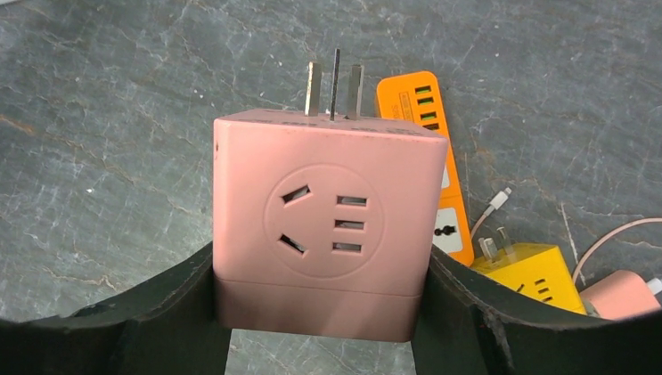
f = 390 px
Input: Estimate the true distance between pixel <350, 194> and pixel <544, 4>.
Output: about 34.9 cm
Input: which is deeper pixel <151, 4> or pixel <333, 209>
Output: pixel <151, 4>
Input: From where this photo was taken, how far away is pixel <544, 4>?
Output: about 34.4 cm
Input: Tell me how much more distant pixel <218, 73> is than pixel <350, 194>.
Output: about 25.4 cm
Input: From this vantage point, how far off is pixel <608, 273>?
Output: about 31.6 cm
